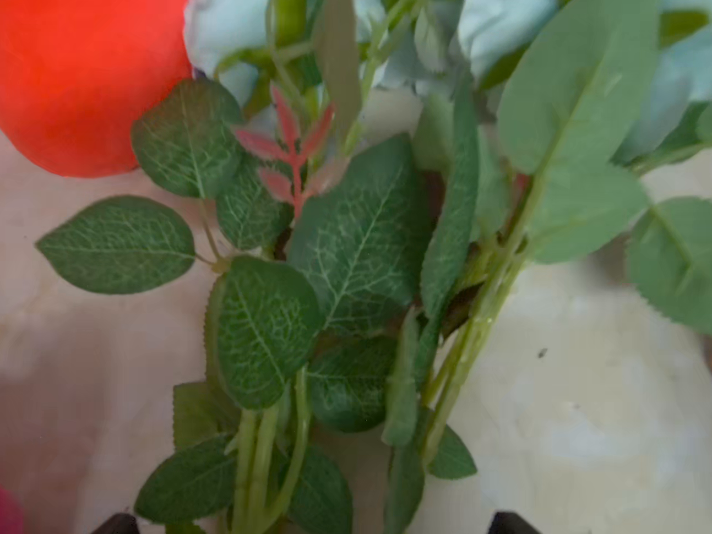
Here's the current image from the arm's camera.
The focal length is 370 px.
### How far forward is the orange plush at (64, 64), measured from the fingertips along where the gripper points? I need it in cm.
8.5

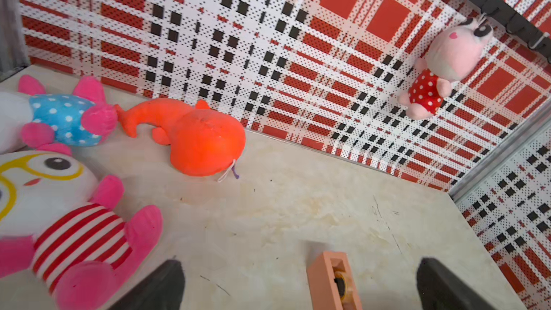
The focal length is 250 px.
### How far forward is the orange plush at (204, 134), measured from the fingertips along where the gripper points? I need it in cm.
28.8

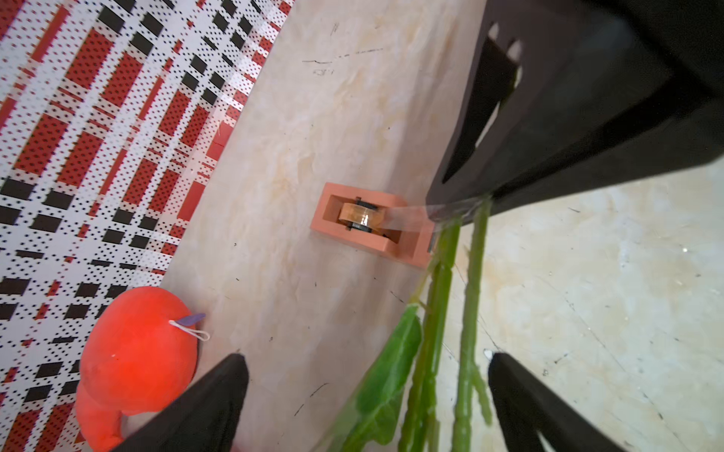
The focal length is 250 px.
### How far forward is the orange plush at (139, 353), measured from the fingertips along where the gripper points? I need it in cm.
11.2

